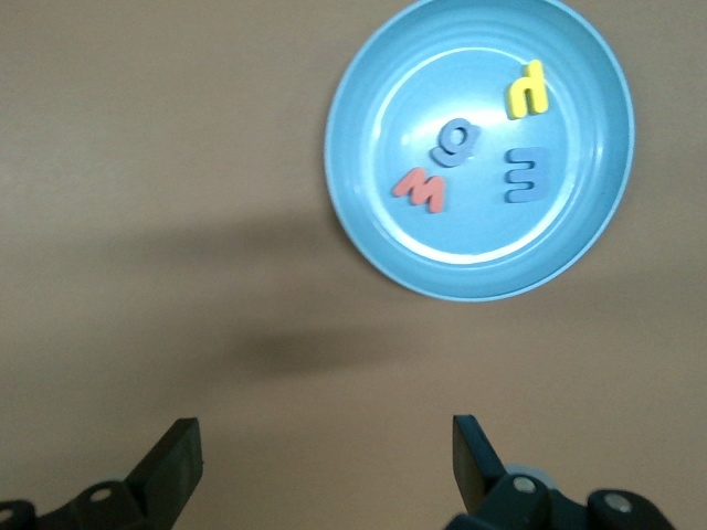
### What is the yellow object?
It is a small piece shaped like a letter, possibly an h.

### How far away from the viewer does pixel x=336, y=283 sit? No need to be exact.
32 cm

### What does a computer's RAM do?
It temporarily holds the data and programs the computer is using.

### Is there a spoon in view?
No, there isn't one.

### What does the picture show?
A blue plate holding four colorful letter- or number-shaped pieces sits on a plain brownish surface, with black gripper fingers at the bottom edge.

